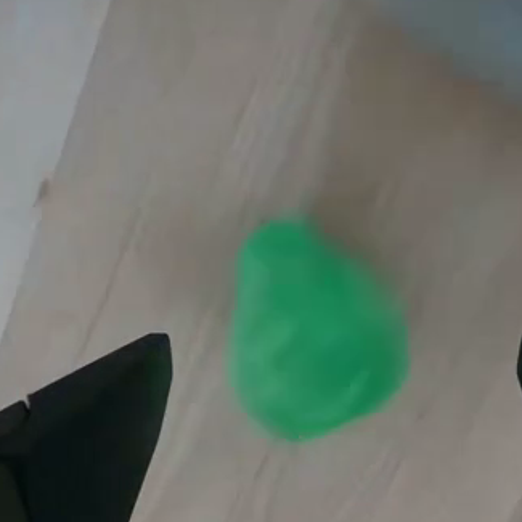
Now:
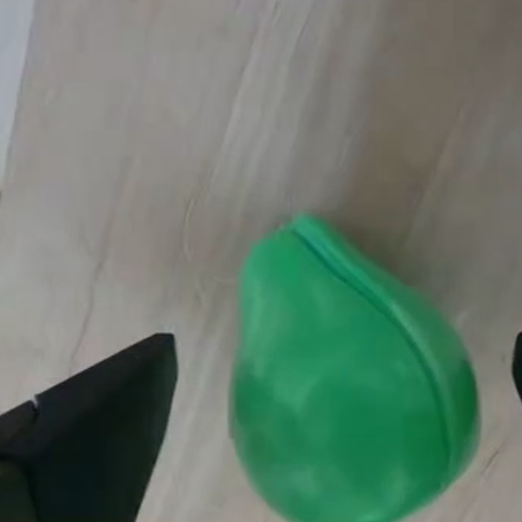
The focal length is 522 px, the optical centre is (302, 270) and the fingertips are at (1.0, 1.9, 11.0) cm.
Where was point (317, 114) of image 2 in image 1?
[295, 148]
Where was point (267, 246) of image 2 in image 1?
[254, 243]
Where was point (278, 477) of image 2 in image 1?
[265, 389]
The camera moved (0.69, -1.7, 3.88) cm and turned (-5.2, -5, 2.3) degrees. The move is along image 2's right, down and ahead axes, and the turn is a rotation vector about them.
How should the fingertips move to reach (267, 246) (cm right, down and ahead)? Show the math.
In image 1: (254, 243)
Lens distortion: small
Without the rotation = (254, 243) rotated by (5.2, 5, -2.3) degrees = (297, 196)
Disparity in y = 196 - 246 = -50 px
Pixels from centre = 196 - 270 = -74 px
Depth = (focal length × move down - pixels from centre × move ahead) / disparity = (522 × (-1.7) - (-74) × 3.88) / (-50) = (-887.4 - (-287.12)) / (-50) = -600.28 / (-50) = 12.0 cm
Right of the camera = (x - centre x) × depth / focal length = (267 - 302) × 12.0 / 522 = -0.8 cm
Down from the camera = (y - centre y) × depth / focal length = (246 - 270) × 12.0 / 522 = -0.6 cm
Offset = (right, down, depth) - fingertips = (-0.8, -0.6, 12.0) - (1.0, 1.9, 11.0) = (-1.8, -2.5, 1.0) cm
Between the fingers? no
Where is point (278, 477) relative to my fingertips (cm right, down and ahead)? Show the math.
In image 1: (265, 389)
Lens distortion: small
Without the rotation = (265, 389) rotated by (5.2, 5, -2.3) degrees = (315, 340)
Disparity in y = 340 - 477 = -137 px
Pixels from centre = 340 - 270 = 70 px
Depth = (focal length × move down - pixels from centre × move ahead) / disparity = (522 × (-1.7) - 70 × 3.88) / (-137) = (-887.4 - 271.6) / (-137) = -1159 / (-137) = 8.5 cm
Right of the camera = (x - centre x) × depth / focal length = (278 - 302) × 8.5 / 522 = -0.4 cm
Down from the camera = (y - centre y) × depth / focal length = (477 - 270) × 8.5 / 522 = 3.4 cm
Offset = (right, down, depth) - fingertips = (-0.4, 3.4, 8.5) - (1.0, 1.9, 11.0) = (-1.4, 1.5, -2.5) cm
Between the fingers? maybe
